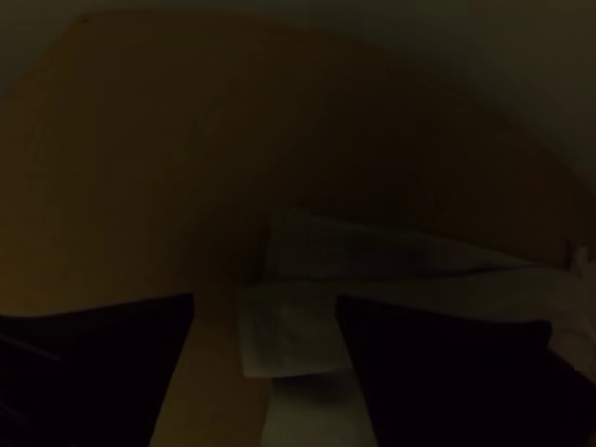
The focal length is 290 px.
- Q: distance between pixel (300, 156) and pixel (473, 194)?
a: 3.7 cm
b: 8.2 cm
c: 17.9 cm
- c
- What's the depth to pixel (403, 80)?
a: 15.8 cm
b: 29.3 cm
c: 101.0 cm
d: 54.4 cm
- b
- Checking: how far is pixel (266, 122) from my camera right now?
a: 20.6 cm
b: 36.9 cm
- a
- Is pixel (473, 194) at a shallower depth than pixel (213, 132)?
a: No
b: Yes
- a
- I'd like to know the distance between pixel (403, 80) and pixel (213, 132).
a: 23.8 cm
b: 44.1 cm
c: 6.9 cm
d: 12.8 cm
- a
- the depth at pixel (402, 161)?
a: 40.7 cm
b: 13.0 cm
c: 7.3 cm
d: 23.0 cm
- d
